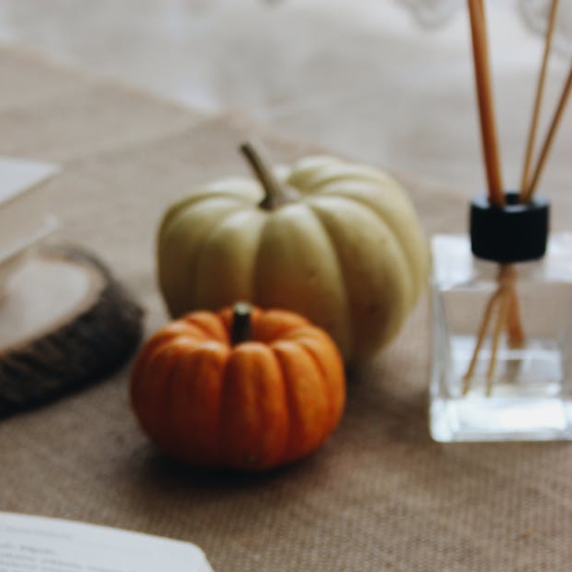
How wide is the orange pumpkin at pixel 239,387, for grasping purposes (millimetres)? Probably around 81 mm.
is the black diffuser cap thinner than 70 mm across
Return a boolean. True
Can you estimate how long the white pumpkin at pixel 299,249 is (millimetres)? 111 mm, roughly.
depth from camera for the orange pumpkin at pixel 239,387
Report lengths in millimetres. It's roughly 699 mm from the lens.
